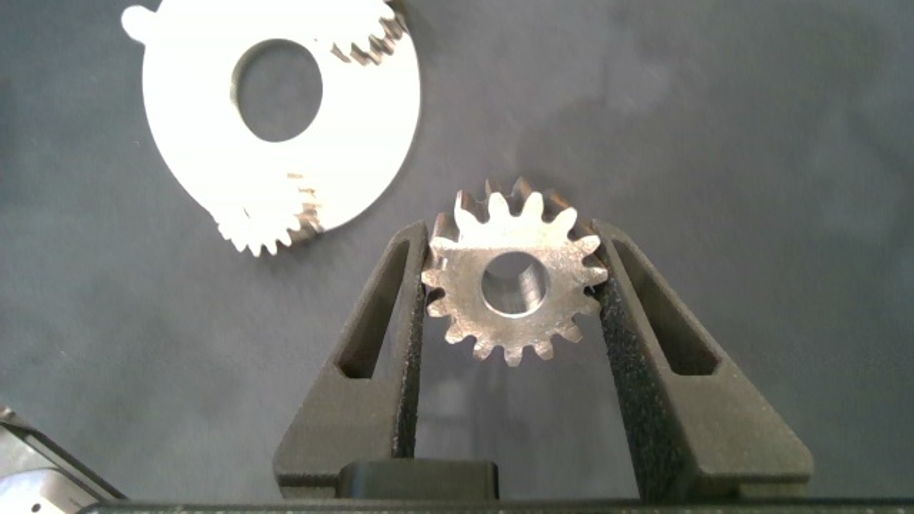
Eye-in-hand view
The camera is 22.4 centimetres above the table.
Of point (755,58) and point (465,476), point (755,58) is lower.
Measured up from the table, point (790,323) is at 0.0 centimetres.
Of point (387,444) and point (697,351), point (697,351) is lower.
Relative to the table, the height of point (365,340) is 14.4 centimetres.
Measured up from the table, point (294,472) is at 16.9 centimetres.
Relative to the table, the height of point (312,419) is 16.2 centimetres.
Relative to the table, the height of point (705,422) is 15.6 centimetres.
